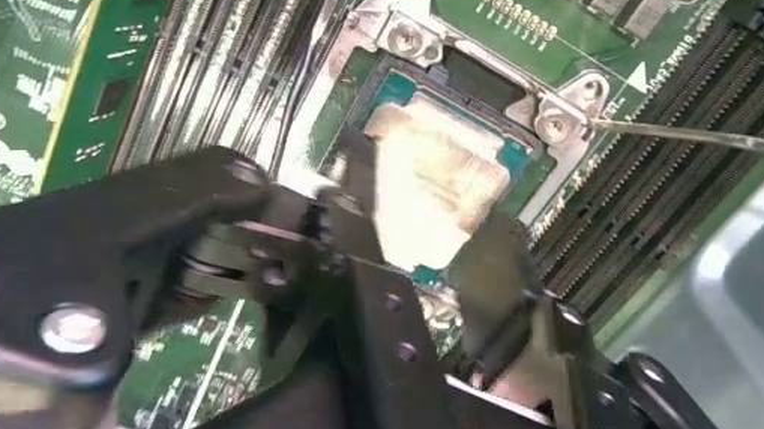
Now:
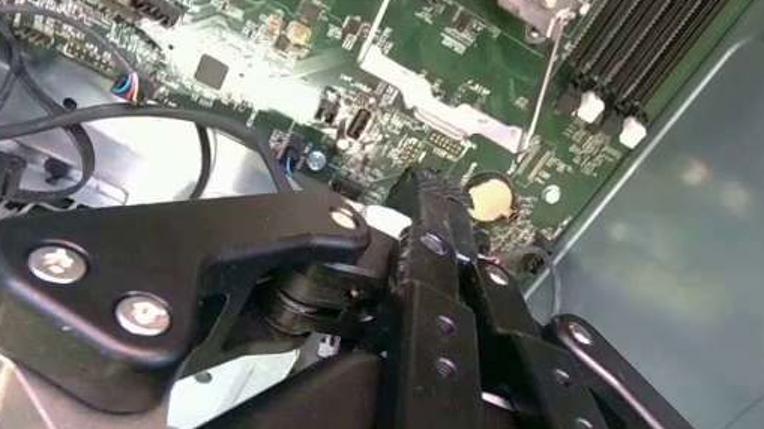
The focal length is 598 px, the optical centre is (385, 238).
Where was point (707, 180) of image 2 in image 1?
out of view
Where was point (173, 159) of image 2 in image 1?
hidden
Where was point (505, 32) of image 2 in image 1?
hidden
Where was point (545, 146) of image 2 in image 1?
hidden
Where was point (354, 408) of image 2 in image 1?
on the gripper
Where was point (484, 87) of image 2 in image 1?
hidden
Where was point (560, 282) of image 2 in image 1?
out of view
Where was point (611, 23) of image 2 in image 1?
hidden
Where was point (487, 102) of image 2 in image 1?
hidden
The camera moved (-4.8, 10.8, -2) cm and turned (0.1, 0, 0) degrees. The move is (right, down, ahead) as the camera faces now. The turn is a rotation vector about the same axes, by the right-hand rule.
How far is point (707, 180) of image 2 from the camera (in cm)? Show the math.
Same point in image 1: out of view, so can't triangulate
Estimated depth: about 20.2 cm
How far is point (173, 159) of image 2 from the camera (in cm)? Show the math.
Same point in image 1: hidden, so can't triangulate
Estimated depth: about 26.0 cm
